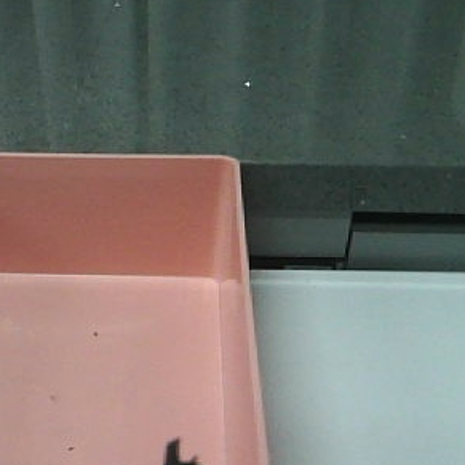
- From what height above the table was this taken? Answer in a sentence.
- The camera is at 0.343 m.
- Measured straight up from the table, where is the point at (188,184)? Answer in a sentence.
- Its height is 0.085 m.
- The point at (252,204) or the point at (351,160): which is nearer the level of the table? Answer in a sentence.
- The point at (252,204) is lower.
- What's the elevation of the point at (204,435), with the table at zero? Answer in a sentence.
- It's 0.000 m up.
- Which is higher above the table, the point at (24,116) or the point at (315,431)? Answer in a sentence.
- It's the point at (24,116).
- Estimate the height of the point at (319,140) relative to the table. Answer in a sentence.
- Its height is 0.092 m.
